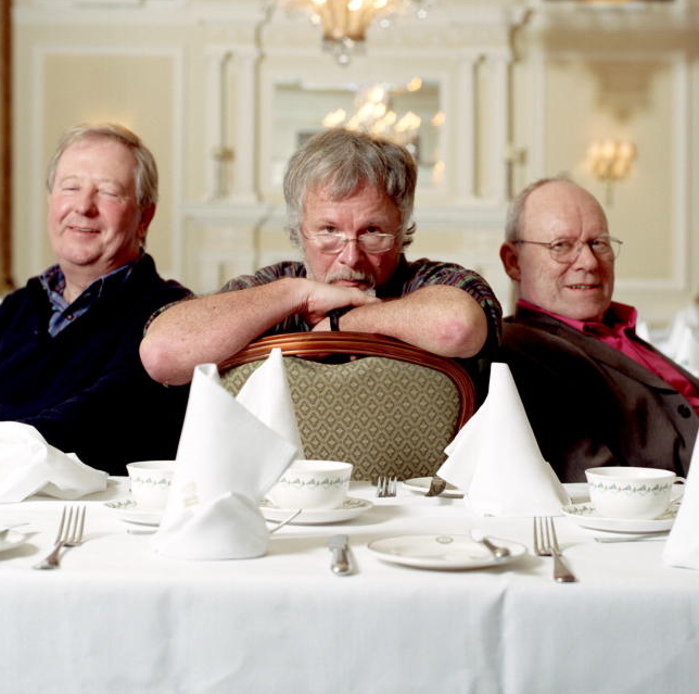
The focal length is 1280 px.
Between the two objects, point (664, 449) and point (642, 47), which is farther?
point (642, 47)

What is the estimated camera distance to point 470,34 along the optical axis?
11.5 m

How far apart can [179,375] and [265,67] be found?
31.2 ft

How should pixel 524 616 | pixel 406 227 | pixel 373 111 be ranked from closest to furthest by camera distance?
pixel 524 616 → pixel 406 227 → pixel 373 111

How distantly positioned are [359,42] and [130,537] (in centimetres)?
748

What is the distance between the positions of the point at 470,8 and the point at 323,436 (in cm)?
969

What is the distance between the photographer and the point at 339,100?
38.6 ft

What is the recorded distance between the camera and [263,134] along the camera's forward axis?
11.8 m

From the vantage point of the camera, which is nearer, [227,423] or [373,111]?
[227,423]

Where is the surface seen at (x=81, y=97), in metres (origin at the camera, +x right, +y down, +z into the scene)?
(-2.48, -2.31, 11.81)

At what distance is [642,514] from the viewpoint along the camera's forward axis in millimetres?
1861

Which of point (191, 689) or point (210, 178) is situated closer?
point (191, 689)

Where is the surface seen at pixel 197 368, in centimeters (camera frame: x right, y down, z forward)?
(-21, 3, 176)

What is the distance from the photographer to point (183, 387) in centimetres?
290

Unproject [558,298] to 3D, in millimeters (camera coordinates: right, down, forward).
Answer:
(518, -121, 3179)

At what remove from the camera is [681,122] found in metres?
11.7

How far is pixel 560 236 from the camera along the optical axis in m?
3.18

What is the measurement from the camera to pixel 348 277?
8.85 ft

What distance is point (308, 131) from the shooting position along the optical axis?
461 inches

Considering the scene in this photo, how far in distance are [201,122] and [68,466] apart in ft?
32.8

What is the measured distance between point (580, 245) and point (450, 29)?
880 cm

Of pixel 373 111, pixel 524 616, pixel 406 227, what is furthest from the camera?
pixel 373 111

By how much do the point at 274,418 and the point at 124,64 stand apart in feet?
33.6
